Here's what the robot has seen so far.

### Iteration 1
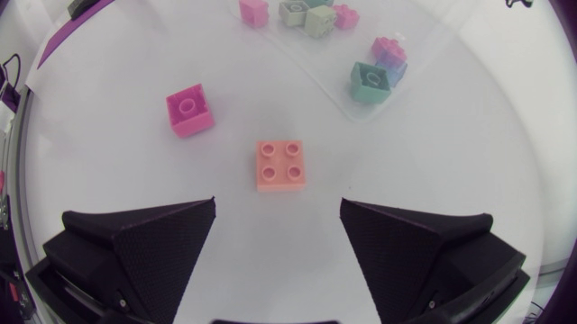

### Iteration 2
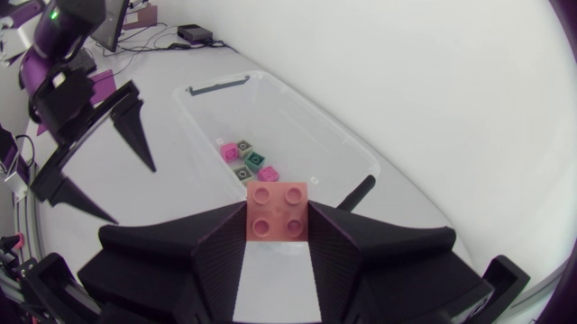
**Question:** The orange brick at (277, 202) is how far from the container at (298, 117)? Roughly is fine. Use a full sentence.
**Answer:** The segment joining the container at (298, 117) and the orange brick at (277, 202) has a length of 26 cm.

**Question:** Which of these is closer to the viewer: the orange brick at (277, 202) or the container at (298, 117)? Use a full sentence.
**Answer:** Of the orange brick at (277, 202) and the container at (298, 117), the shallower in depth is the orange brick.

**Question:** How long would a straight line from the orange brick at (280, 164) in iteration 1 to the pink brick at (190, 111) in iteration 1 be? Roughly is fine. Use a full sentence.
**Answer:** Measured point to point, the orange brick at (280, 164) in iteration 1 and the pink brick at (190, 111) in iteration 1 are 8 cm apart.

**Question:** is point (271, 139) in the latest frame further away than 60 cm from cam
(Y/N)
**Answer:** N

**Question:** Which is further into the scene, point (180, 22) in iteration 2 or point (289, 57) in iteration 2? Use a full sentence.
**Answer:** Of point (180, 22) in iteration 2 and point (289, 57) in iteration 2, the one sitting further away is point (180, 22) in iteration 2.

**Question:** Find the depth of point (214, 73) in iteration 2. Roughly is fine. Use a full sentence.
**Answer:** Along the camera's viewing axis, point (214, 73) in iteration 2 is 68 cm out.

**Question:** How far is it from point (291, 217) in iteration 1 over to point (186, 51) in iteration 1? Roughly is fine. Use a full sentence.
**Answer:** The direct distance between point (291, 217) in iteration 1 and point (186, 51) in iteration 1 works out to 20 cm.

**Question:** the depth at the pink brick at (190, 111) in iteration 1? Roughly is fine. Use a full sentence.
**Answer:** The scene depth at the pink brick at (190, 111) in iteration 1 is 14 cm.

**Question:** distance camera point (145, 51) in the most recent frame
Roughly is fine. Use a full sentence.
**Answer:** Seen from the camera, point (145, 51) in the most recent frame lies at a depth of 73 cm.

